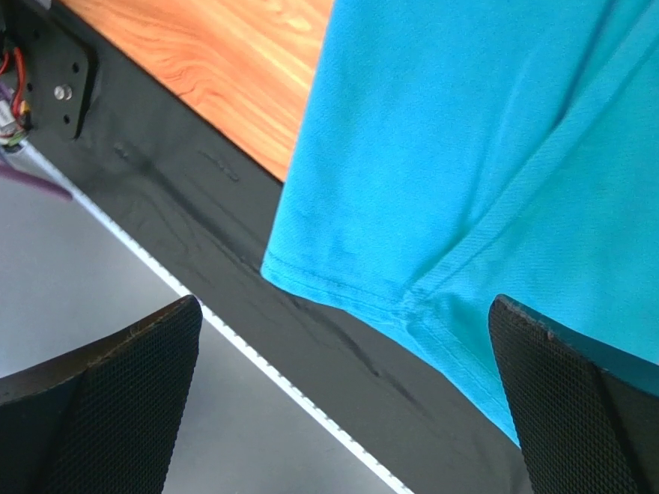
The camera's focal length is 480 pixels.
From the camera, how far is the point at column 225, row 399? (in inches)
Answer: That's 14.8 in.
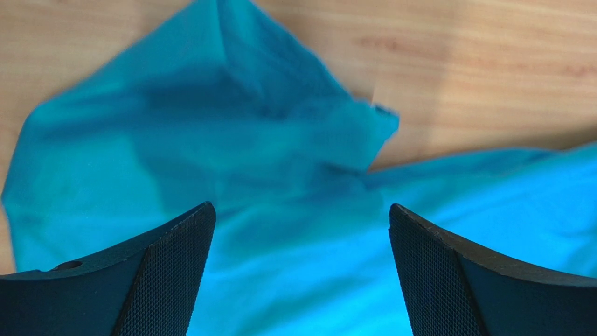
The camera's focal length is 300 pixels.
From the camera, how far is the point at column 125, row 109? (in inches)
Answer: That's 5.5 in.
